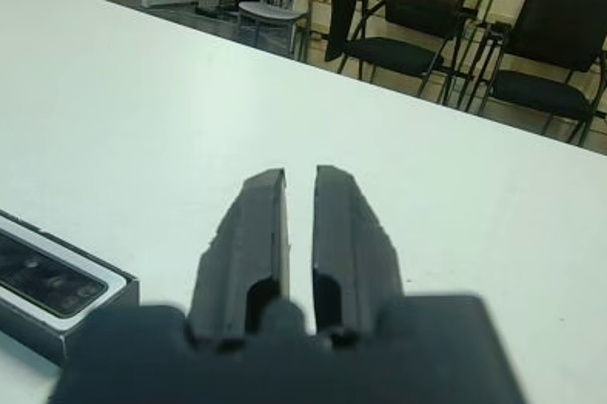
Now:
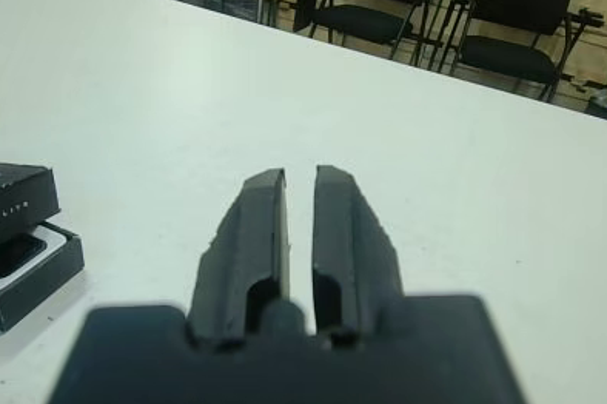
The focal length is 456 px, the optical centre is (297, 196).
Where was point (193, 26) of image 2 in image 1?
[233, 63]
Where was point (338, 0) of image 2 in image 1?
[370, 33]
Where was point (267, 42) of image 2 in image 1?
[304, 80]
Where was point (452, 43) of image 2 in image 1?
[483, 77]
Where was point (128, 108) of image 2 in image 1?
[172, 145]
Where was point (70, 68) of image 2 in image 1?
[118, 103]
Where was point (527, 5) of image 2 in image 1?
[561, 42]
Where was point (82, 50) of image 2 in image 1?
[129, 85]
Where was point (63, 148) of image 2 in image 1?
[111, 184]
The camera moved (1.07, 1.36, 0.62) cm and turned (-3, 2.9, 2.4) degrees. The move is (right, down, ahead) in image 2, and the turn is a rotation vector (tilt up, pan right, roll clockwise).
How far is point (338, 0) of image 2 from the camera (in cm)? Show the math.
Same point in image 1: (370, 33)
Lens distortion: small
Corrected for the turn = (370, 33) rotated by (3, -2.9, -2.4) degrees = (340, 4)
Parallax in y = 4 - 0 = 4 px, too small to triangulate
Depth: about 263.9 cm
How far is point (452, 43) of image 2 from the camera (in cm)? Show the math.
Same point in image 1: (483, 77)
Lens distortion: small
Corrected for the turn = (483, 77) rotated by (3, -2.9, -2.4) degrees = (454, 46)
Parallax in y = 46 - 43 = 3 px, too small to triangulate
Depth: about 253.6 cm
